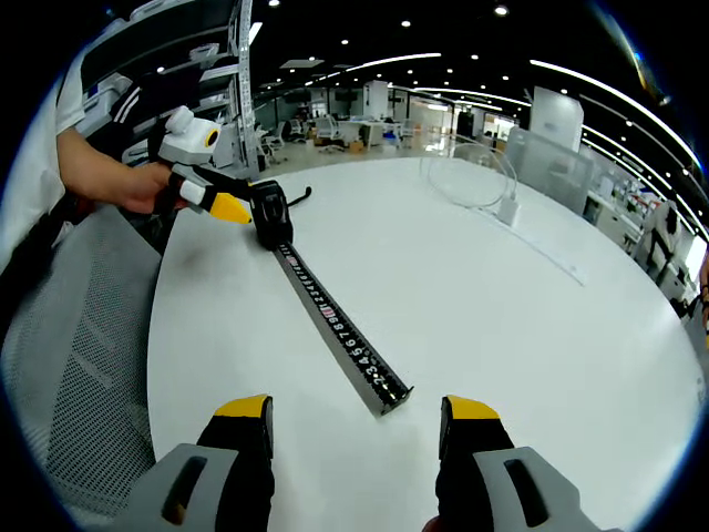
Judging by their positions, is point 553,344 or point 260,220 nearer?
point 553,344

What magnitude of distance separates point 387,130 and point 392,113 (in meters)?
0.744

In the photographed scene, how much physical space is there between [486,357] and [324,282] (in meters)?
0.184

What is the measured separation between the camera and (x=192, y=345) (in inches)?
7.28

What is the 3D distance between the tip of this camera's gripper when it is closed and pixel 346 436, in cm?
4.8

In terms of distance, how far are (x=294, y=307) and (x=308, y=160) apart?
13.593 ft

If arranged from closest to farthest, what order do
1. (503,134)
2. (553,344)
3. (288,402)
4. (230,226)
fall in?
1. (288,402)
2. (553,344)
3. (230,226)
4. (503,134)

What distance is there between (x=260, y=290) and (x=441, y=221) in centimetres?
30.4

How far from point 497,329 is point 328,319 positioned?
0.169m

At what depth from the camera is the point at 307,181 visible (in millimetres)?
535

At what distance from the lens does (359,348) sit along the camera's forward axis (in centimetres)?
18.3

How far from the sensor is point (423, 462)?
121mm

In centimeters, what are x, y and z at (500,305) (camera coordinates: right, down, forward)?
(16.1, 2.6, 23.0)

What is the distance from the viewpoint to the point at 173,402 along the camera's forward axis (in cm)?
13.6

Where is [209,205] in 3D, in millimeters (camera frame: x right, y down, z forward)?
(-153, -79, 199)

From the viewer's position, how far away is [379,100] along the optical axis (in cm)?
427.4

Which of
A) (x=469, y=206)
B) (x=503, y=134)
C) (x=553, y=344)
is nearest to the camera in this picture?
(x=553, y=344)

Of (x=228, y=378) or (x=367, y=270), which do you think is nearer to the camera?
(x=228, y=378)

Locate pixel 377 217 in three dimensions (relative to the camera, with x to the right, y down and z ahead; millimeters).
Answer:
(32, -105, 373)

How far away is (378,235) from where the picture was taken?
1.089 ft

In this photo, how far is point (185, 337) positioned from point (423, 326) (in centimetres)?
24.1

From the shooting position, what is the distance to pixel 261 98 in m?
3.734

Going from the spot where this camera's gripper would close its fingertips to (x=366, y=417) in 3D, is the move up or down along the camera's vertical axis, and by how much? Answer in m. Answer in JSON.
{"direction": "down", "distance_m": 0.035}

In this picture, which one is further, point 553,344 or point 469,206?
point 469,206

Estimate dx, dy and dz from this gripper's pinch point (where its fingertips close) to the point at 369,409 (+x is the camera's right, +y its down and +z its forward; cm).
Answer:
(0.5, 3.1, 2.8)

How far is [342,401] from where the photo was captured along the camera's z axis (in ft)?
0.517

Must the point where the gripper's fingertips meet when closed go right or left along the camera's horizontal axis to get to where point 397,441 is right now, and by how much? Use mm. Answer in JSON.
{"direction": "right", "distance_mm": 24}
